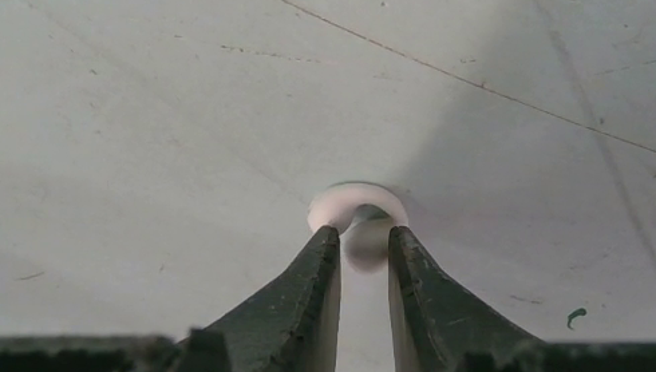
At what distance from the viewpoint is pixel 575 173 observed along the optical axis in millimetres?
139

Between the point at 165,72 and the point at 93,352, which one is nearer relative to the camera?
the point at 93,352

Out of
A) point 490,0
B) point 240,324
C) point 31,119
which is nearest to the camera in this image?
point 240,324

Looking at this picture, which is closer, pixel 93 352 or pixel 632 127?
pixel 93 352

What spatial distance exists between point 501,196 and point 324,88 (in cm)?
5.5

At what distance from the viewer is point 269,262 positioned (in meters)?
0.19

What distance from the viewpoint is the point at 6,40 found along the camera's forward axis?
0.14 metres

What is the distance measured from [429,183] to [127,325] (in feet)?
0.48

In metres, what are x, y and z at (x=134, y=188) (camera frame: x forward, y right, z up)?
(0.171, -0.056, 0.000)

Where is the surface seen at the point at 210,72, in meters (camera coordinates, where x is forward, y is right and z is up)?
(0.136, -0.027, 0.027)

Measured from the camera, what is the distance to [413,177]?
149mm

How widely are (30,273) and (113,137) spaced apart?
8.9 cm

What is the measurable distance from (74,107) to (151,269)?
0.228 ft

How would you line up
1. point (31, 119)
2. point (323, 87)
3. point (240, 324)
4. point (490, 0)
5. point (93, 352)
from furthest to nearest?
point (31, 119) > point (323, 87) > point (490, 0) > point (240, 324) > point (93, 352)

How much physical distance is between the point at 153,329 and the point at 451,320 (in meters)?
0.18

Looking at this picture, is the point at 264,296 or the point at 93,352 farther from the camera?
the point at 264,296

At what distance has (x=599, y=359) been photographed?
0.110 ft

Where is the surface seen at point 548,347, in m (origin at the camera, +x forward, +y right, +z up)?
(0.034, 0.013, -0.010)

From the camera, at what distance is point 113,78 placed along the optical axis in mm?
142

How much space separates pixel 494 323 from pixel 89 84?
4.43 inches

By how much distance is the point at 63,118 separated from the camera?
0.508 feet

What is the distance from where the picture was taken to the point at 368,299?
0.19 m

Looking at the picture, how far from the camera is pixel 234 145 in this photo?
0.497 ft
